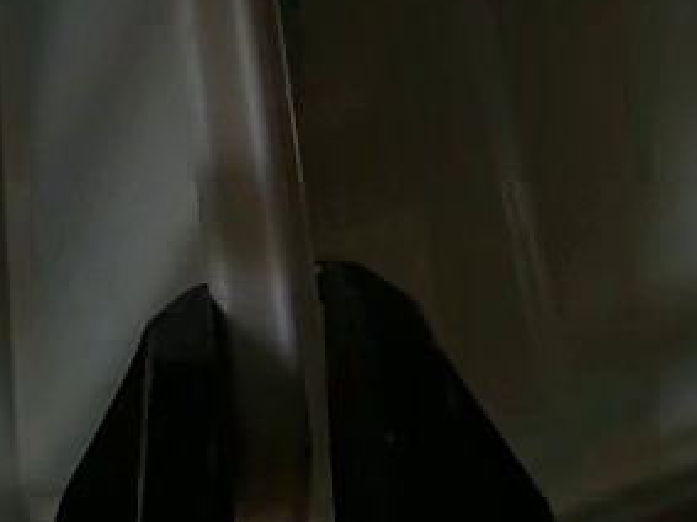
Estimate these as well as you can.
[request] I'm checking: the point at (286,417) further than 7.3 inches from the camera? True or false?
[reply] false
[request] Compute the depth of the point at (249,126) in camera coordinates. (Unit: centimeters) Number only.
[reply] 10.8
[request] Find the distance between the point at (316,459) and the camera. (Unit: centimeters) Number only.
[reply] 9.8
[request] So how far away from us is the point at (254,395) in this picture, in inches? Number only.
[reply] 3.9
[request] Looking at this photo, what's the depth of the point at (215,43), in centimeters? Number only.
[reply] 11.1
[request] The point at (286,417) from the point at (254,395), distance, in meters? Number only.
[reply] 0.004
